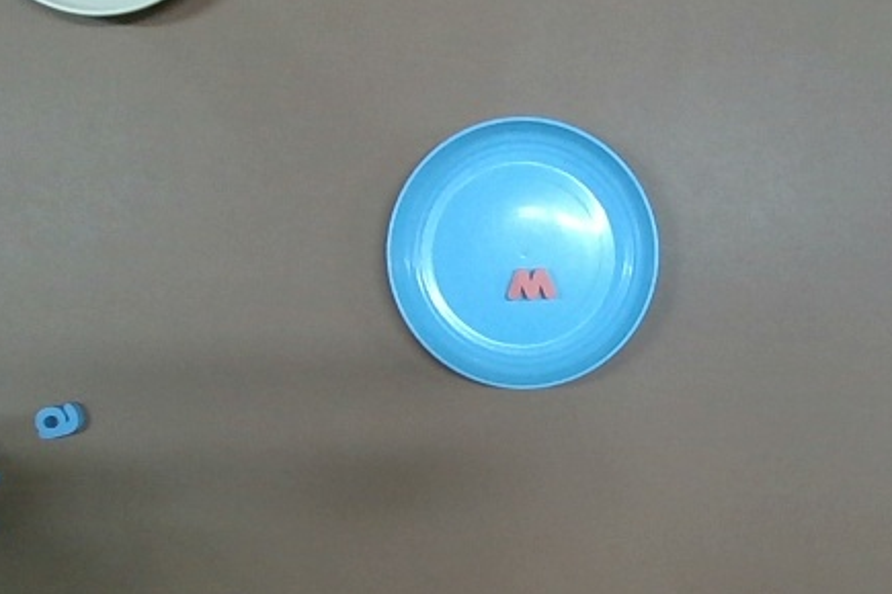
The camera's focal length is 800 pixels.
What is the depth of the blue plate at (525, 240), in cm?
58.5
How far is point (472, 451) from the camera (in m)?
0.62
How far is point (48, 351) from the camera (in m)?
0.61
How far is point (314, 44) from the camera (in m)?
0.59
